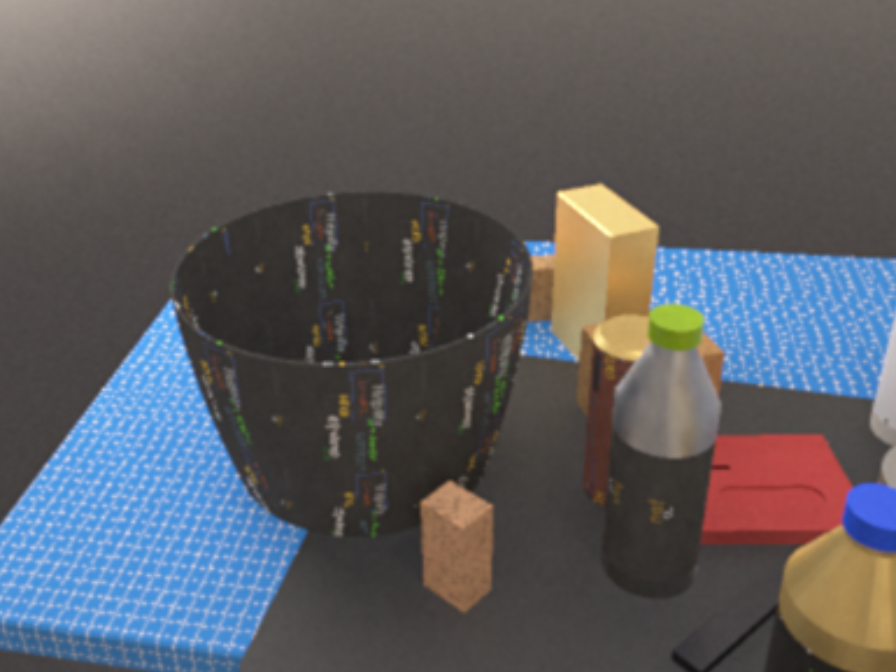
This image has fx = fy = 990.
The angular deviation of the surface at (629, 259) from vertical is 0°.
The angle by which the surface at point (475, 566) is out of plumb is 0°.
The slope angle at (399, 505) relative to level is 76°.
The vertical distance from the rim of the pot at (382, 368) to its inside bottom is 15.7 centimeters.
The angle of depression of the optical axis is 32°.
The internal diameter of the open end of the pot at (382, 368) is 24.7 centimeters.
